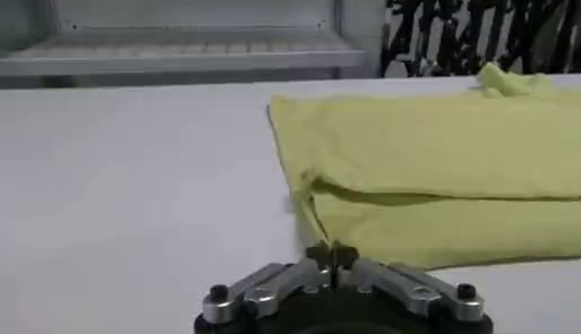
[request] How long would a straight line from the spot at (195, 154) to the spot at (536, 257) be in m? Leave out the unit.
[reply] 0.280
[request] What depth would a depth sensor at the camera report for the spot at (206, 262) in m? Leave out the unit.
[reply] 0.229
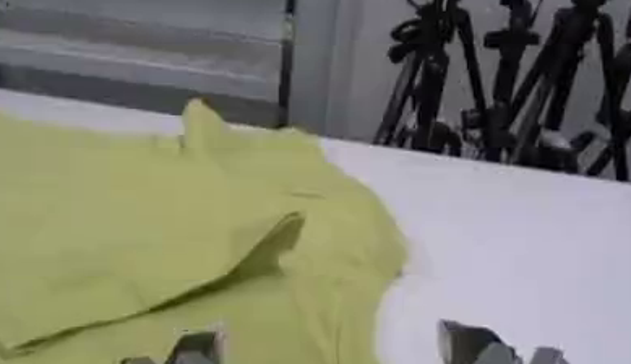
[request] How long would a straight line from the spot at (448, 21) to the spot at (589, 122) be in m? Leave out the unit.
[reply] 0.470
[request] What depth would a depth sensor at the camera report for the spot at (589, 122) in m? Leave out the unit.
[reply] 1.179
